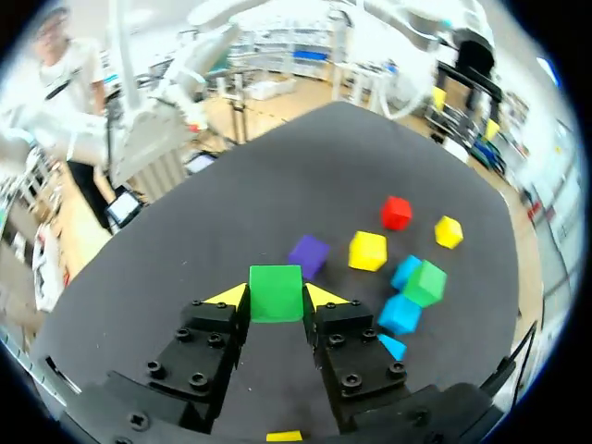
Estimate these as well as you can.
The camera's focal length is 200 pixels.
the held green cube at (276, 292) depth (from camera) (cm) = 9.9
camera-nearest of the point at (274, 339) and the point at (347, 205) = point at (274, 339)
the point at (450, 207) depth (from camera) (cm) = 26.5
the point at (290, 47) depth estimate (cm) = 336.7
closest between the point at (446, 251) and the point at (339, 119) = point at (446, 251)
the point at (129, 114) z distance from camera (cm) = 33.0
